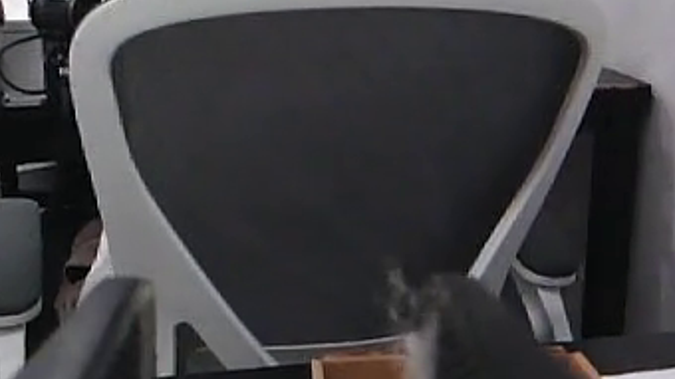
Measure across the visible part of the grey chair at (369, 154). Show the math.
Physical size ≈ 41.8 cm
Opposite edges: (96, 189), (576, 129)
Size in the image = √((576 − 96)² + (189 − 129)²) = 484 px
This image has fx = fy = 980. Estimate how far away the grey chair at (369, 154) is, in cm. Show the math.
Distance = focal length × physical size / size in the image = 980 × 41.8 / 484 = 84.6 cm
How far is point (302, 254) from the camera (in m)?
0.817
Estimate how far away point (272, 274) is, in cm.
82.2
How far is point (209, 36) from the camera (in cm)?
73.1
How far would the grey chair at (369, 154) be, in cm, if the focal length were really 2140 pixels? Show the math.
Distance = focal length × physical size / size in the image = 2140 × 41.8 / 484 = 184.8 cm
